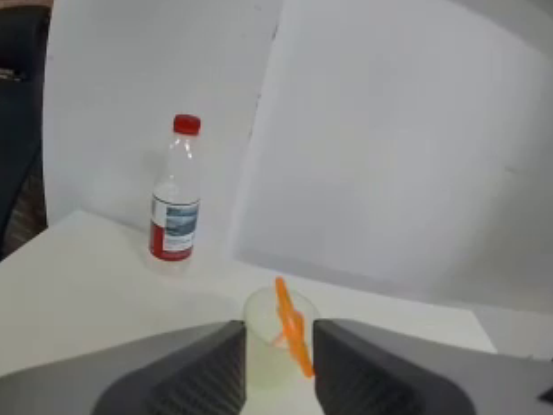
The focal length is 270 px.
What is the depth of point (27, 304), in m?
0.25
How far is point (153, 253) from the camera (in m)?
0.35
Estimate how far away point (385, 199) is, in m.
0.54
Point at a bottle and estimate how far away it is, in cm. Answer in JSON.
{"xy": [176, 194], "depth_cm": 31.7}
